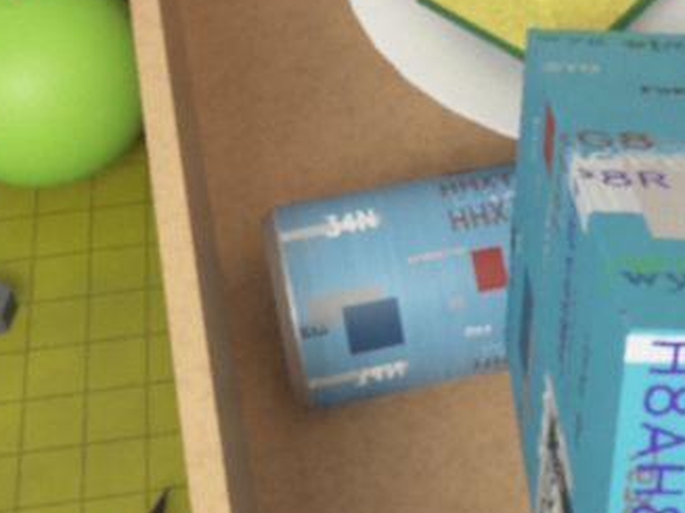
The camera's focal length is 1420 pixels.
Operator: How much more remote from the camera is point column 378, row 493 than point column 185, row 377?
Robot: 10.9 cm
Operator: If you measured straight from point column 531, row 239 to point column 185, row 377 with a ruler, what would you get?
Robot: 9.5 cm
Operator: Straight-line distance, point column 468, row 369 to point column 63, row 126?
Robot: 16.7 cm
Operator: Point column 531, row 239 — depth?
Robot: 36.6 cm
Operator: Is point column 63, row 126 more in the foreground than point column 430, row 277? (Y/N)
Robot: N
